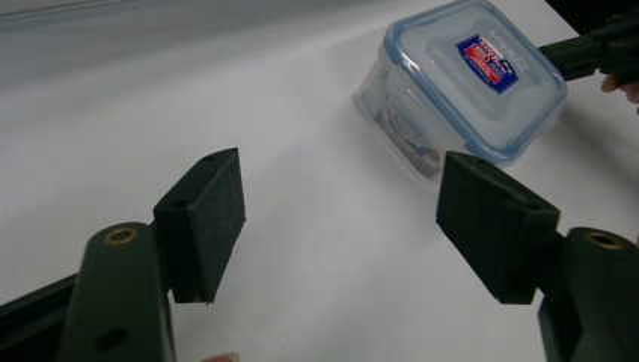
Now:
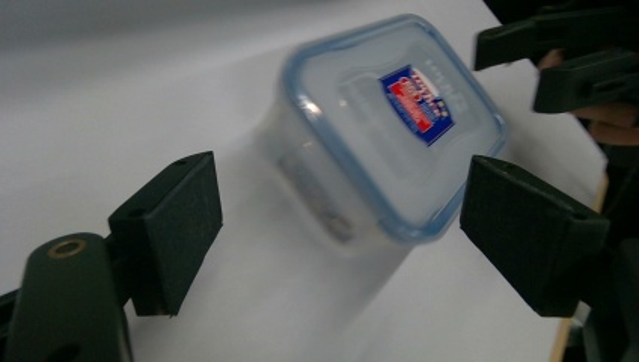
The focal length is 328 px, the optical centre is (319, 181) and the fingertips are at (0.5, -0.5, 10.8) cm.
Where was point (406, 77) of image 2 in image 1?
[476, 44]
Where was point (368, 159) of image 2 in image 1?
[455, 99]
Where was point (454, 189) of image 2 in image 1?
[523, 126]
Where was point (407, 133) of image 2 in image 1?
[482, 83]
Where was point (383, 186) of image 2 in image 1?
[468, 119]
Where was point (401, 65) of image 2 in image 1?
[471, 35]
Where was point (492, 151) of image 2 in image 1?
[552, 103]
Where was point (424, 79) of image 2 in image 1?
[490, 45]
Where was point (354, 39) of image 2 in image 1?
[435, 16]
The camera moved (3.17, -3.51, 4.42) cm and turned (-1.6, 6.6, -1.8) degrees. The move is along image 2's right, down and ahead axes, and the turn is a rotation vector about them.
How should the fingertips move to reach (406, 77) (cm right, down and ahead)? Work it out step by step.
In image 1: (476, 44)
Lens distortion: small
Without the rotation = (476, 44) rotated by (1.6, -6.6, 1.8) degrees = (437, 44)
Shift in y = 44 - 77 = -33 px
Pixels from centre = 44 - 181 = -137 px
Depth = (focal length * move down - pixels from centre * move ahead) / shift = (328 * (-3.51) - (-137) * 4.42) / (-33) = (-1151.28 - (-605.54)) / (-33) = -545.74 / (-33) = 16.5 cm
Right of the camera = (x - centre x) * depth / focal length = (406 - 319) * 16.5 / 328 = 4.4 cm
Down from the camera = (y - centre y) * depth / focal length = (77 - 181) * 16.5 / 328 = -5.2 cm
Offset = (right, down, depth) - fingertips = (4.4, -5.2, 16.5) - (0.5, -0.5, 10.8) = (3.9, -4.7, 5.7) cm
Between the fingers? no
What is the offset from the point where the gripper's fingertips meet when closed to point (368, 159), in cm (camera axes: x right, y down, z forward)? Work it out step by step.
In image 1: (455, 99)
Lens distortion: small
Without the rotation = (455, 99) rotated by (1.6, -6.6, 1.8) degrees = (416, 96)
Shift in y = 96 - 159 = -63 px
Pixels from centre = 96 - 181 = -85 px
Depth = (focal length * move down - pixels from centre * move ahead) / shift = (328 * (-3.51) - (-85) * 4.42) / (-63) = (-1151.28 - (-375.7)) / (-63) = -775.58 / (-63) = 12.3 cm
Right of the camera = (x - centre x) * depth / focal length = (368 - 319) * 12.3 / 328 = 1.8 cm
Down from the camera = (y - centre y) * depth / focal length = (159 - 181) * 12.3 / 328 = -0.8 cm
Offset = (right, down, depth) - fingertips = (1.8, -0.8, 12.3) - (0.5, -0.5, 10.8) = (1.3, -0.3, 1.5) cm
Between the fingers? no
